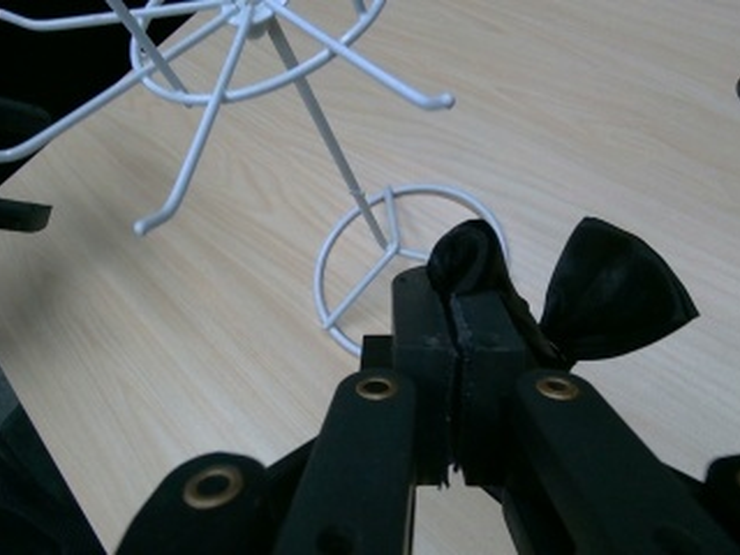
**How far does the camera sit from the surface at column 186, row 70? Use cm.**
About 53.3 cm.

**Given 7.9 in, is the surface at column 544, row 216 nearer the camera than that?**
Nope.

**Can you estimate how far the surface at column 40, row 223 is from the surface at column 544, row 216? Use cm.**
About 33.9 cm.

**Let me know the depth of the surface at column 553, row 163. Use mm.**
About 351 mm.

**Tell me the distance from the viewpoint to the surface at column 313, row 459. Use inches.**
About 2.3 in.

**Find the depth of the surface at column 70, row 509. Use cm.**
About 36.5 cm.

